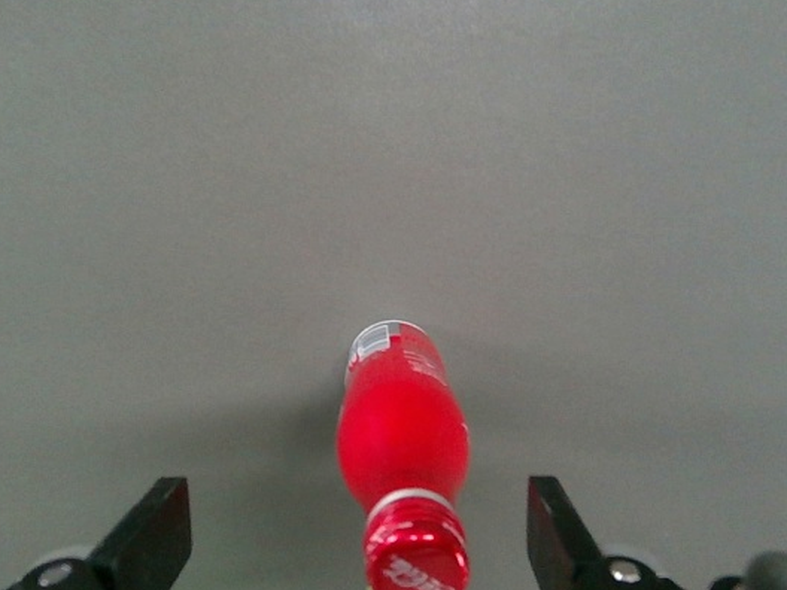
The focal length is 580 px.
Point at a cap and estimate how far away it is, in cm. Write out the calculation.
Position in the image: (416, 556)
Endpoints: (365, 565), (465, 549)
Apparent size = sqrt((465 - 365)**2 + (565 - 549)**2) = 101 px
True size ~ 2.4 cm
Distance from the camera = focal length * true size / apparent size = 580 * 2.4 / 101 = 13.8 cm
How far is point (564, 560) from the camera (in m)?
0.103
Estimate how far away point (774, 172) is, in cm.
32.0
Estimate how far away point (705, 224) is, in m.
0.322
